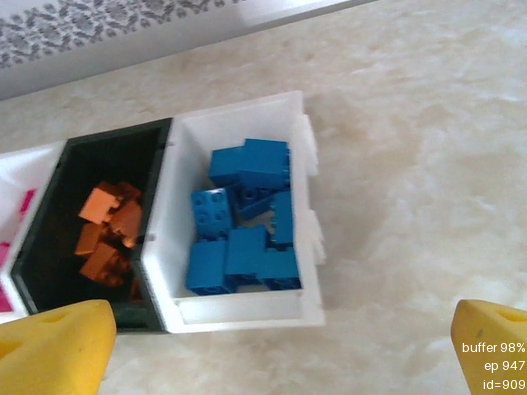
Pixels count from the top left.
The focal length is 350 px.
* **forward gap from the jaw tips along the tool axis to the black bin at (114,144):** 25.4 cm.
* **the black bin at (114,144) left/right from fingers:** Left: 16.3 cm.
